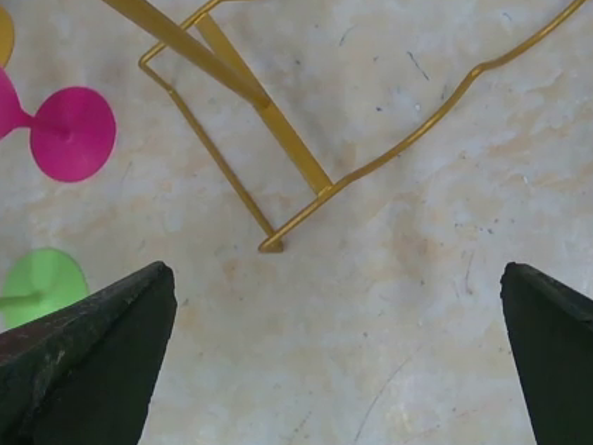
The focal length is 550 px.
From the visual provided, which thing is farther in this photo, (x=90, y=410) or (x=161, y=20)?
(x=161, y=20)

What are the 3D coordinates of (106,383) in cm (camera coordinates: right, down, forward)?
(-3.7, 3.1, 11.2)

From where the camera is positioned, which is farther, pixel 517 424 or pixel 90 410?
pixel 517 424

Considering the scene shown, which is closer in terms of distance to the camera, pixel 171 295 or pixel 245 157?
pixel 171 295

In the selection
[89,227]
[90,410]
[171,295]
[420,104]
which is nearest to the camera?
[90,410]

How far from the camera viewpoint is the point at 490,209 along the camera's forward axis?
341mm

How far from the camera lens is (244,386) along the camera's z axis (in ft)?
1.267

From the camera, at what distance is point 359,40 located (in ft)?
1.223

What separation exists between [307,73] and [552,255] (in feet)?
0.666

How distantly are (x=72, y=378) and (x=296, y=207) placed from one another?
0.286 m

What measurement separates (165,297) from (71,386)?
0.164 ft

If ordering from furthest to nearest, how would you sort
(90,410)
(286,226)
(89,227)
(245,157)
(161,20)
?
(89,227), (245,157), (286,226), (161,20), (90,410)

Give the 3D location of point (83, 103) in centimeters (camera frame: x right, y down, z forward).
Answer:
(-16.2, -9.2, 43.6)

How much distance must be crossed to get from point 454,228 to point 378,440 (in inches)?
5.68

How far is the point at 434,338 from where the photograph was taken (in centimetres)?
34.8

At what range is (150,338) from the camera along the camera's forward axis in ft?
0.446

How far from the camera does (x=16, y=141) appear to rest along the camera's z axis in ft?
1.494

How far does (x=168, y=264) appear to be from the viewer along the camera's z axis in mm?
408

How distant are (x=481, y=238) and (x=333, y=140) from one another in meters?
0.118

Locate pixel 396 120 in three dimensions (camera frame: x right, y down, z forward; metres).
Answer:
(0.067, -0.068, 0.362)

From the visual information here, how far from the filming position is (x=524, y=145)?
13.23 inches

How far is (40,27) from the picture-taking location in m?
0.455

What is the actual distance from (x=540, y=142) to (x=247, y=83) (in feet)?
0.607
